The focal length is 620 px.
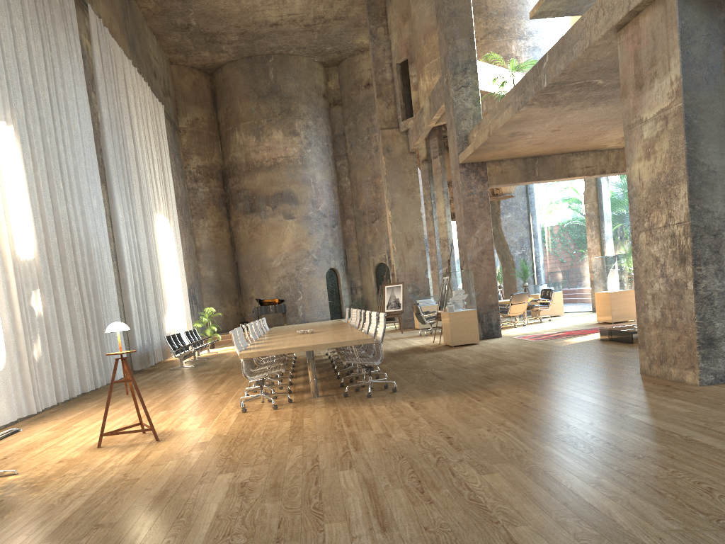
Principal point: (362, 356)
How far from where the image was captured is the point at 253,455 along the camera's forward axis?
5433 millimetres

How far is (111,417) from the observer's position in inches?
336

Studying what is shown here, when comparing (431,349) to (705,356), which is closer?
(705,356)

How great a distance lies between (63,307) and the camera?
10831 millimetres

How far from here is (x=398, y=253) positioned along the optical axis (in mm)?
20457

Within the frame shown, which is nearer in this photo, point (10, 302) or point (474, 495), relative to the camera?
point (474, 495)

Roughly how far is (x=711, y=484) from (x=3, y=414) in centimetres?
831

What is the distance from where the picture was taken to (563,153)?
535 inches

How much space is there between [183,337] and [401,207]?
841 centimetres

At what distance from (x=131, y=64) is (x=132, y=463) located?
16.0 m

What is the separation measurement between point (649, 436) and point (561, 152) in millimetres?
10401

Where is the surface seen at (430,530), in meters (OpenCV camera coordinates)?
(0.36, 0.92, 3.30)

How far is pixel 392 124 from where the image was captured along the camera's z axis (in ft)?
66.2

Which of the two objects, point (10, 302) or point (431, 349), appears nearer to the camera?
point (10, 302)

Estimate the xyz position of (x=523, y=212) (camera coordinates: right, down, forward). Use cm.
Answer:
(523, -465, 2021)

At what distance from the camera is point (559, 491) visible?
145 inches

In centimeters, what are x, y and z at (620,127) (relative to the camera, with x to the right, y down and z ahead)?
(486, -430, 1172)

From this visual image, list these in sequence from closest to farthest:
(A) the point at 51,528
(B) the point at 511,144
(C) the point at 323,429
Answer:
(A) the point at 51,528 < (C) the point at 323,429 < (B) the point at 511,144

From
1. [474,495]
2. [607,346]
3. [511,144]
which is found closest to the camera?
[474,495]

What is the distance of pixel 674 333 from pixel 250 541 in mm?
5143

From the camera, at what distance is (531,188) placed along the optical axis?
31.1 m

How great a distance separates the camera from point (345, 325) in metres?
11.4

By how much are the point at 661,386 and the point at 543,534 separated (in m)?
4.03
